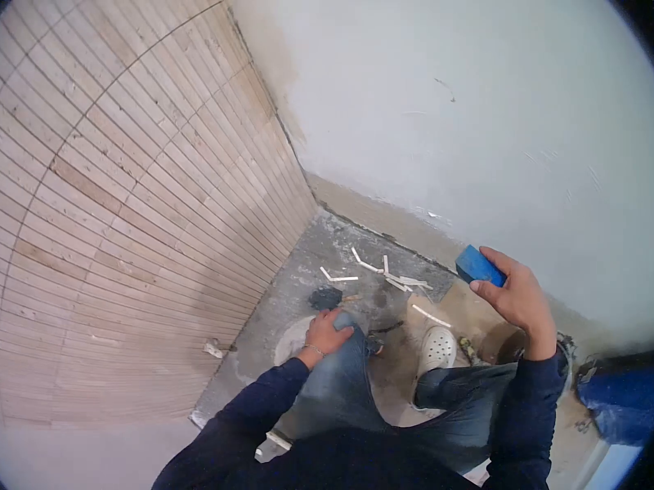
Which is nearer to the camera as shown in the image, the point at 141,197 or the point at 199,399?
the point at 141,197

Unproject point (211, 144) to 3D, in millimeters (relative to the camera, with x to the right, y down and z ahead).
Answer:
(-217, -192, 417)

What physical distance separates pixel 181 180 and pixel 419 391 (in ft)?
2.64

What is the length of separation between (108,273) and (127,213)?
0.12 meters

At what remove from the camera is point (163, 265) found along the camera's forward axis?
1.423 feet

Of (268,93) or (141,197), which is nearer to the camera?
(141,197)

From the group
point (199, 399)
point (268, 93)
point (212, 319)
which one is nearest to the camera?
point (268, 93)

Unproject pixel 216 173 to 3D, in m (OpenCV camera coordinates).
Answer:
(-0.220, -0.145, 0.463)

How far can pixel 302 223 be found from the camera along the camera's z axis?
2.929 ft

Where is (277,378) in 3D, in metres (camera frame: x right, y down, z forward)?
(-0.092, 0.256, 0.430)

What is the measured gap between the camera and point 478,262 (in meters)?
0.34

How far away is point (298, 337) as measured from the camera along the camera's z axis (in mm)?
767

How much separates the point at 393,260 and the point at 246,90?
0.68m

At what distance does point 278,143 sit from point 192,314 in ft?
1.62

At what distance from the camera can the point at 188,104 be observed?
327 mm

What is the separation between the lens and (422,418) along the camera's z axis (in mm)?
652

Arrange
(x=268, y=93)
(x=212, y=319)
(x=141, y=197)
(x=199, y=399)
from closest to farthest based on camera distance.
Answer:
(x=141, y=197) < (x=268, y=93) < (x=212, y=319) < (x=199, y=399)

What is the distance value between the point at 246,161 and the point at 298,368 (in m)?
0.45

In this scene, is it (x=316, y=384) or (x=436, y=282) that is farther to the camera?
(x=436, y=282)

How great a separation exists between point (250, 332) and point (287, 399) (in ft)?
1.54

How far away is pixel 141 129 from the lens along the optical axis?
275mm

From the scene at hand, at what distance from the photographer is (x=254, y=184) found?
0.58 meters

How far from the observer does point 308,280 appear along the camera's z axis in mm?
872
